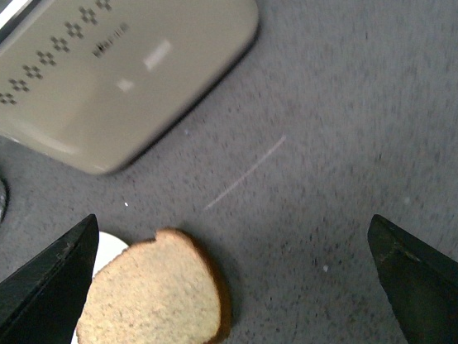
What is the remaining forward travel for the fingers to reach the toaster located at (73, 50), in m?
0.151m

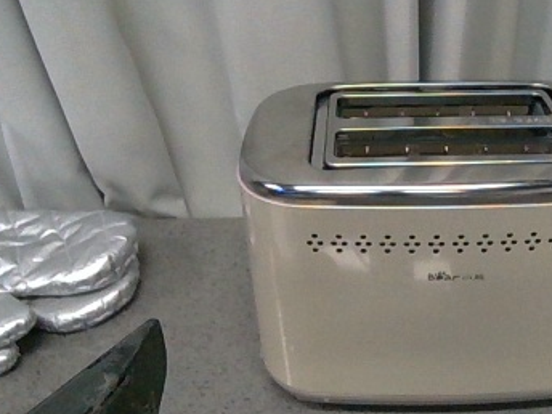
What is the remaining forward travel for the fingers to reach the toaster located at (450, 235), in m?
0.214m

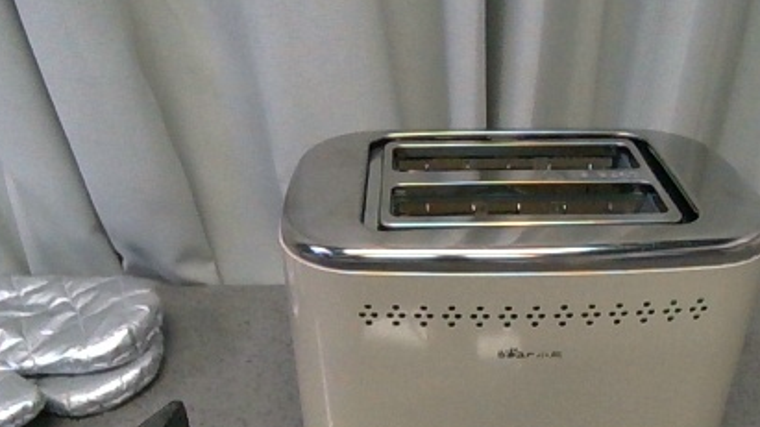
What is the remaining forward travel for the fingers to reach the toaster located at (522, 302), in m?
0.214m

